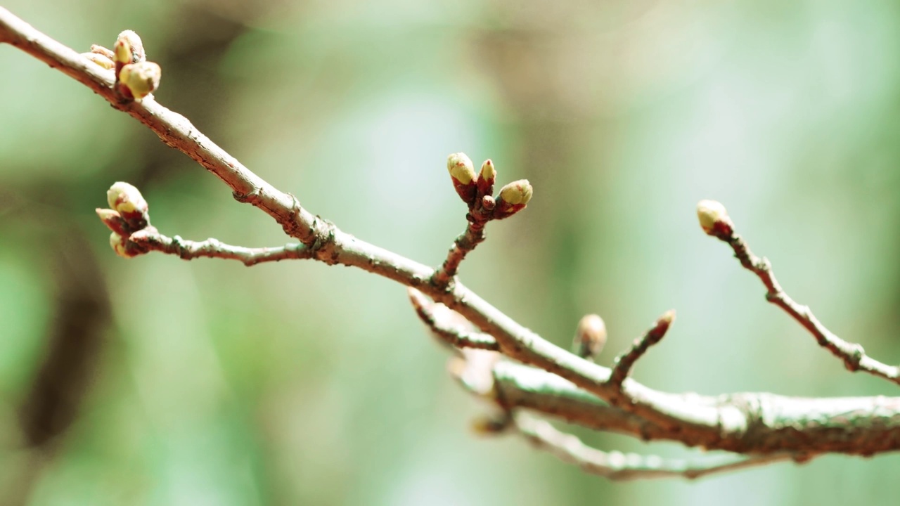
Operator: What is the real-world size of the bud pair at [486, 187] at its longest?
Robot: about 1.4 cm
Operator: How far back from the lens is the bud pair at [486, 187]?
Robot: about 12.1 cm
